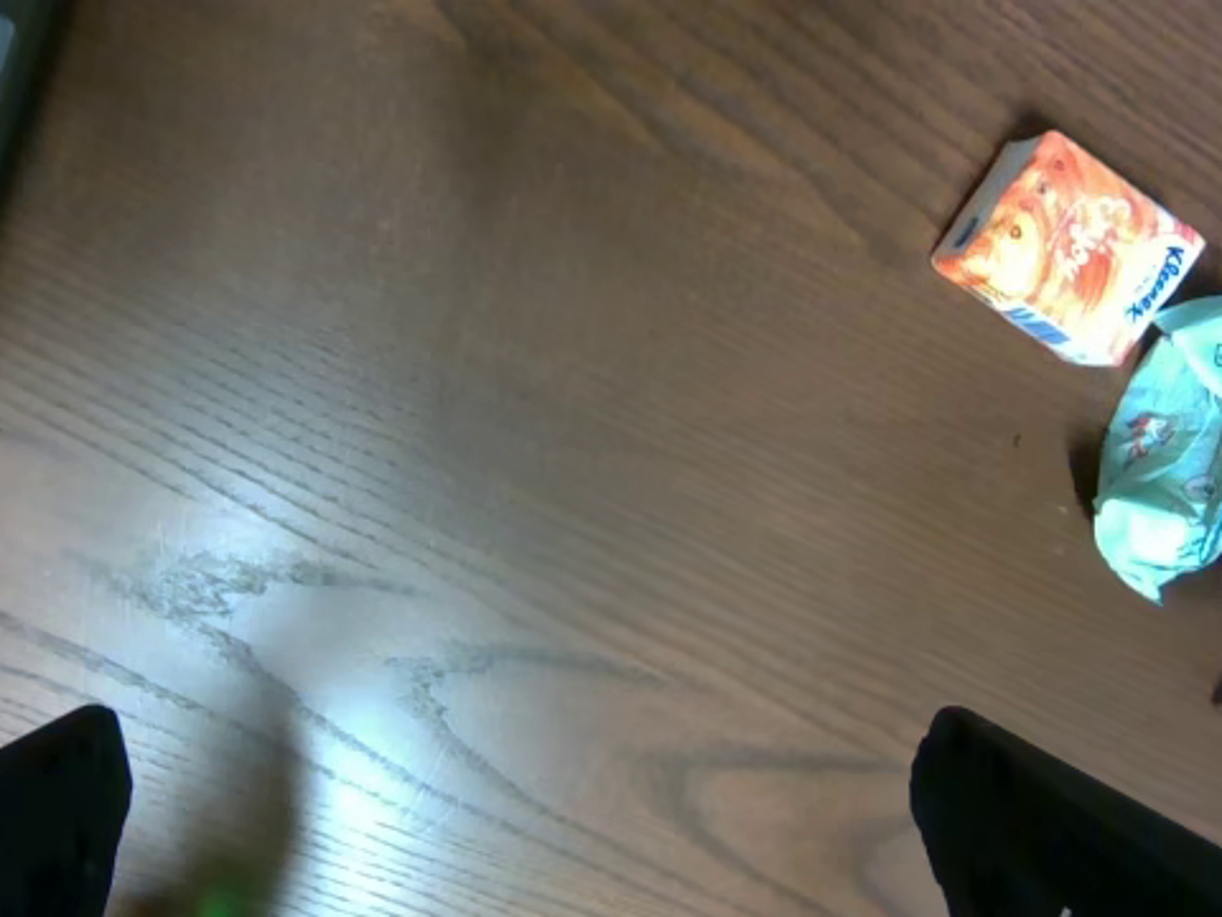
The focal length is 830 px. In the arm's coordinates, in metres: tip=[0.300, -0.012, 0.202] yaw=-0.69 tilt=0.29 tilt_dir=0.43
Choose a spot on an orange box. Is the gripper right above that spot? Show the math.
Orange box: at (1067, 250)
Going straight down, the gripper lands at: (439, 443)
Gap right in the picture ≈ 0.213 m
Gap up in the picture ≈ 0.071 m
Picture right, in the arm's axes = (cos(yaw), sin(yaw)) = (cos(-0.69), sin(-0.69)) = (0.771, -0.637)
Picture up, in the arm's axes = (-sin(yaw), cos(yaw)) = (0.637, 0.771)
Move = gap right × picture right + gap up × picture up = 0.213 × (0.771, -0.637) + 0.071 × (0.637, 0.771) = (0.209, -0.081) m
Target = tip + move = (0.300, -0.012) + (0.209, -0.081) = (0.509, -0.093) m
Distance to move = √(0.209² + (-0.081)²) = 0.224 m
Lined up (within 0.02 m)? 0.224 ≥ 0.02, so no
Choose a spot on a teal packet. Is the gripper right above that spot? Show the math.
Teal packet: at (1210, 398)
Going straight down, the gripper lands at: (439, 443)
Gap right in the picture ≈ 0.285 m
Gap up in the picture ≈ 0.019 m
Picture right, in the arm's axes = (cos(yaw), sin(yaw)) = (cos(-0.69), sin(-0.69)) = (0.771, -0.637)
Picture up, in the arm's axes = (-sin(yaw), cos(yaw)) = (0.637, 0.771)
Move = gap right × picture right + gap up × picture up = 0.285 × (0.771, -0.637) + 0.019 × (0.637, 0.771) = (0.232, -0.167) m
Target = tip + move = (0.300, -0.012) + (0.232, -0.167) = (0.532, -0.179) m
Distance to move = √(0.232² + (-0.167)²) = 0.286 m
Lined up (within 0.02 m)? 0.286 ≥ 0.02, so no
